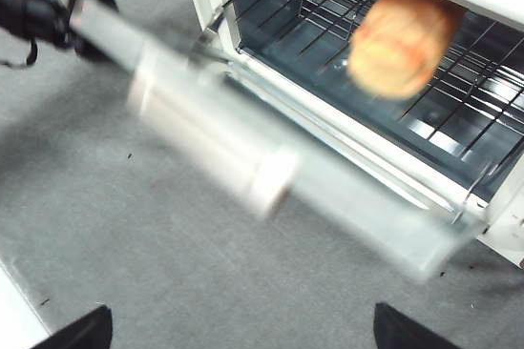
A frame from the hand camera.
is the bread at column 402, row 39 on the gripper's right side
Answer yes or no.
yes
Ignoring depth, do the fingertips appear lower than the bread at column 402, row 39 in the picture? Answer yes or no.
yes
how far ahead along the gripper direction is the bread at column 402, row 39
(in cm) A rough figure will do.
19
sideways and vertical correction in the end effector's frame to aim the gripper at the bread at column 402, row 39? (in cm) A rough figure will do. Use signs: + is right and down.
[10, -8]
